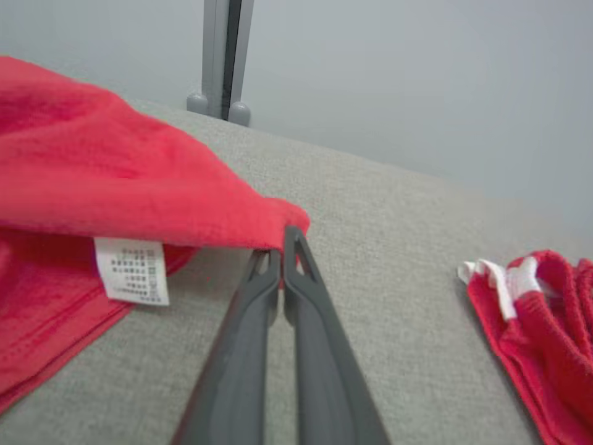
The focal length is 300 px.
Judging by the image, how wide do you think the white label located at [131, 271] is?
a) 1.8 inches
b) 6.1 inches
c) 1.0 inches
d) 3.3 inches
c
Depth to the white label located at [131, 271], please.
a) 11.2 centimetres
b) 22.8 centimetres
a
